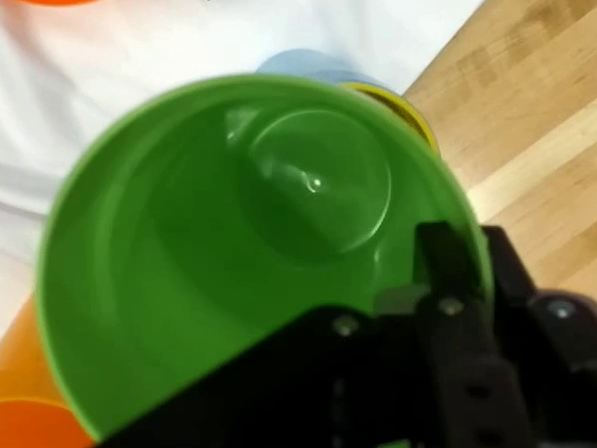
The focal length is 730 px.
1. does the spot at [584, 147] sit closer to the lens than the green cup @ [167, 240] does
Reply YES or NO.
NO.
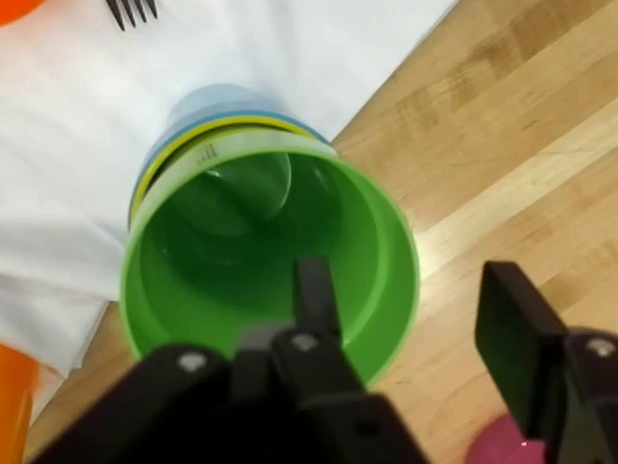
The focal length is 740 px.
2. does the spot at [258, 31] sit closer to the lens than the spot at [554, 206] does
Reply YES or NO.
YES.
